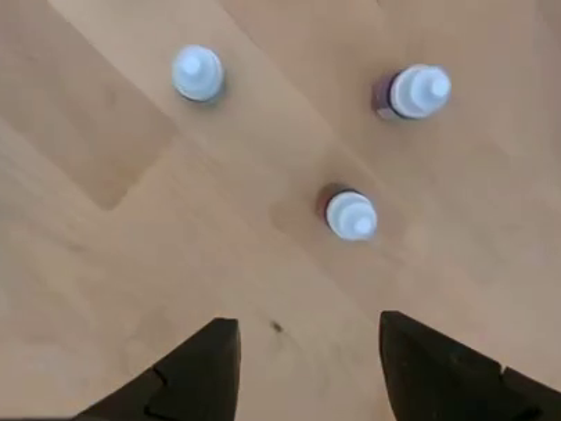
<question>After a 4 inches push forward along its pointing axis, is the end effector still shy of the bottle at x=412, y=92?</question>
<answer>No.</answer>
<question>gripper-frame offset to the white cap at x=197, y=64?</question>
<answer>1.4 inches left / 2.4 inches up / 2.8 inches forward.</answer>
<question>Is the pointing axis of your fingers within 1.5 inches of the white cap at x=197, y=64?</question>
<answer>No.</answer>
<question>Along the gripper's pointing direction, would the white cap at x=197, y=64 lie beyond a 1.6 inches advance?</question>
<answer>Yes.</answer>
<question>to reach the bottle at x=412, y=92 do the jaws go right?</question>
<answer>Yes.</answer>
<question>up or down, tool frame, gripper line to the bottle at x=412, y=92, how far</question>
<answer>2.1 inches up.</answer>
